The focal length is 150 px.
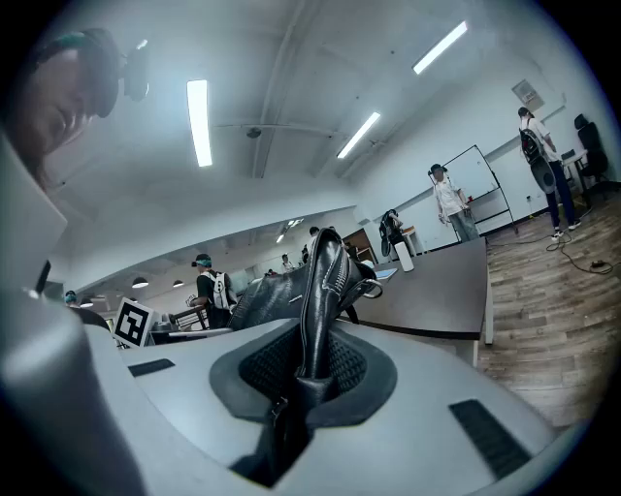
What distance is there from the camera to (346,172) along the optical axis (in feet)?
14.18

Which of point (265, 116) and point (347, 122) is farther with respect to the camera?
point (347, 122)

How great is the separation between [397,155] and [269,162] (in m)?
3.21

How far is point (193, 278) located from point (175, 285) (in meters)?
1.00

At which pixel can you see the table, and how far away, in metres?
[436,280], 0.497 metres

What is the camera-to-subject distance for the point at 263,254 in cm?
635.8

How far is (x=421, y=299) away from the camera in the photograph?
16.93 inches

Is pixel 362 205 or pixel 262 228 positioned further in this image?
pixel 362 205

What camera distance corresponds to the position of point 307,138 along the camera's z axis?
9.316 ft

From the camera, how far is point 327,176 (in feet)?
14.36

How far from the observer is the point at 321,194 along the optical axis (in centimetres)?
404.5

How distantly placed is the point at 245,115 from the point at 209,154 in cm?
105.4

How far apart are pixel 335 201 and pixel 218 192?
309.2cm

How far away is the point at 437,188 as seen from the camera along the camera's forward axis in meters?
2.00

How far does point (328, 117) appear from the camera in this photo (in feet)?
7.94

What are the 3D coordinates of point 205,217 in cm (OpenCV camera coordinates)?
(-212.9, -57.4, 258.7)

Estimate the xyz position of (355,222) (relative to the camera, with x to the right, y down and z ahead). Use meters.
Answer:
(1.613, -0.820, 4.977)

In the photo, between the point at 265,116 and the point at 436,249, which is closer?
the point at 265,116
